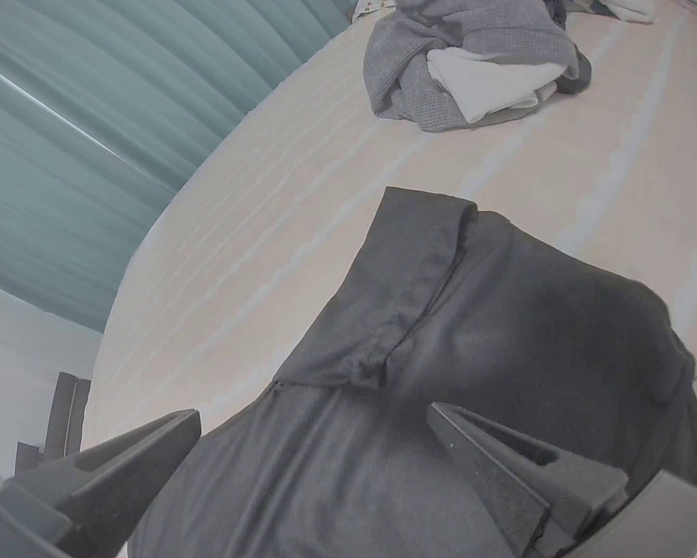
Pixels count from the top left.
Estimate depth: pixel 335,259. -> Approx. 8 inches
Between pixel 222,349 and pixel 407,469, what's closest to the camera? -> Pixel 407,469
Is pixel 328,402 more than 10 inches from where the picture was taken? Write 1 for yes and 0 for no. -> 0
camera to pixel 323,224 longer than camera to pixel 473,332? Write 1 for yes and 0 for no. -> 1
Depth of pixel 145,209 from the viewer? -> Approx. 45 inches
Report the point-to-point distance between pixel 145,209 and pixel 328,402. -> Approx. 64 inches
